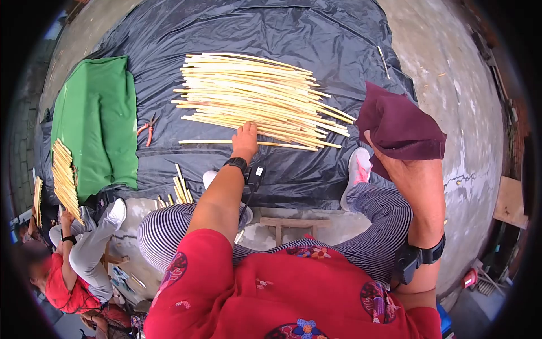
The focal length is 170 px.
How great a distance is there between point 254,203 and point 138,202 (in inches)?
25.06

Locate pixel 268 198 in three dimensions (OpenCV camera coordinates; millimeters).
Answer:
(-10, 87, 668)

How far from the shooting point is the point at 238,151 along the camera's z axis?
473mm

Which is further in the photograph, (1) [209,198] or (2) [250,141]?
(2) [250,141]

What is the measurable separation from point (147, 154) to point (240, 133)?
0.48 meters

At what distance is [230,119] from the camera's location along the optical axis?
1.951 ft

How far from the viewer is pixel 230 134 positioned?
0.63 metres

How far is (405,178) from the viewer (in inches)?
5.36

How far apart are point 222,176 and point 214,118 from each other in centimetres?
34.4

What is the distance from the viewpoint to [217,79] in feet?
1.78

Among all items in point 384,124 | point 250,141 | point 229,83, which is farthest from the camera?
point 229,83

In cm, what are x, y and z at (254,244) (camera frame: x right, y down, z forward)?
(-7.2, 29.8, 72.0)

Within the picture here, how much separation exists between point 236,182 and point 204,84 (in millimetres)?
439

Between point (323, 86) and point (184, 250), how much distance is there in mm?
666

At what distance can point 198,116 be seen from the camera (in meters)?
0.59

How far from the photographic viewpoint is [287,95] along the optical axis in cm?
56.1

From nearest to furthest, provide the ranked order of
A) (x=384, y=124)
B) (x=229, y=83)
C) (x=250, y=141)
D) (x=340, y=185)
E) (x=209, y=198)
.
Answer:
1. (x=384, y=124)
2. (x=209, y=198)
3. (x=250, y=141)
4. (x=229, y=83)
5. (x=340, y=185)

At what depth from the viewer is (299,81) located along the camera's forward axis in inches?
21.63

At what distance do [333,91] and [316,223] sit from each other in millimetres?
538

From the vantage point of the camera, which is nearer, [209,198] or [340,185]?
[209,198]

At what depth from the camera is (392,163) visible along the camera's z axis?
5.83 inches

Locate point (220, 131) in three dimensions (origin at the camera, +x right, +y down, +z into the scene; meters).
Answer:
(-0.190, -0.168, 0.625)
